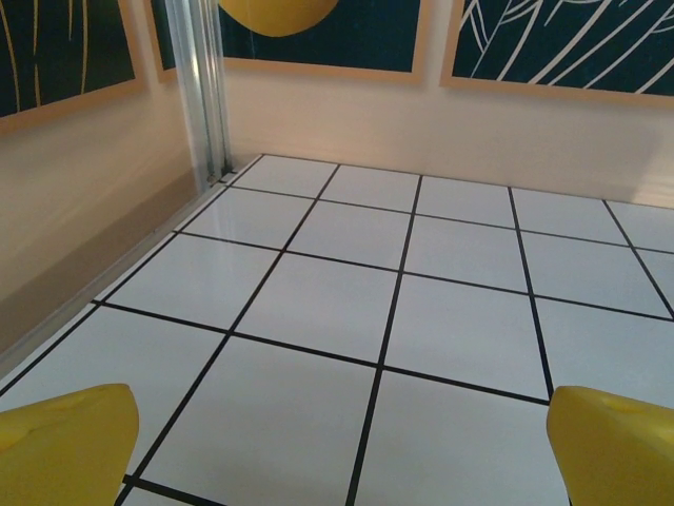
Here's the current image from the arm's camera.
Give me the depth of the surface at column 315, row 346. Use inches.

Looking through the camera, the surface at column 315, row 346 is about 10.5 in away.

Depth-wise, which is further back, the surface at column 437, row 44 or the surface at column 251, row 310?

Ranking the surface at column 437, row 44 and the surface at column 251, row 310 by depth, the farther comes out as the surface at column 437, row 44.

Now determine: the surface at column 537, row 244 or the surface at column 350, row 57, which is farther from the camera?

Seen from the camera, of the surface at column 537, row 244 and the surface at column 350, row 57 the further one is the surface at column 350, row 57.

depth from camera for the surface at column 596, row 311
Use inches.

The range from the camera to the surface at column 596, row 311 is 11.9 in.

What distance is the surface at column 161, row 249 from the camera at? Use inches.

The camera sees the surface at column 161, row 249 at a depth of 13.9 in.

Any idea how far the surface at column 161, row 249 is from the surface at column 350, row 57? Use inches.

Straight-line distance, the surface at column 161, row 249 to the surface at column 350, row 57: 11.0 in.

